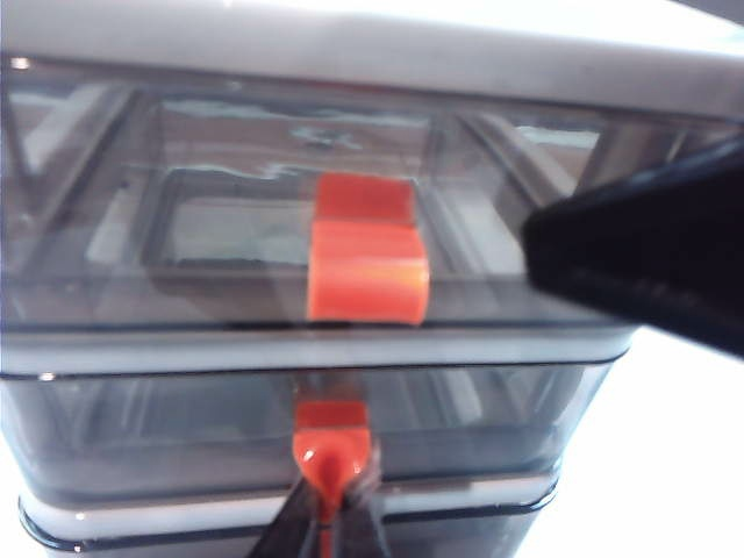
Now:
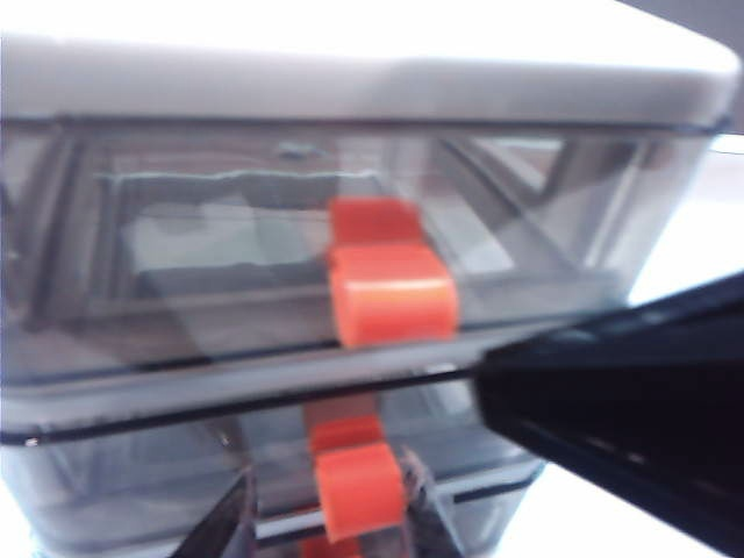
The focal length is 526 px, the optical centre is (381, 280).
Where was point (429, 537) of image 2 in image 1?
on the gripper
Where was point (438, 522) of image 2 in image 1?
on the gripper
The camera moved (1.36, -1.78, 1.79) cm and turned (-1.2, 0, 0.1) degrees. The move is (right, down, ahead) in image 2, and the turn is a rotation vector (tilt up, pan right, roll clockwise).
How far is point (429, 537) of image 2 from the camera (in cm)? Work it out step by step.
Same point in image 1: it moves with the camera, so can't triangulate
Depth ~ 7.9 cm
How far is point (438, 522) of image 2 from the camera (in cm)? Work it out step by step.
Same point in image 1: it moves with the camera, so can't triangulate
Depth ~ 8.2 cm
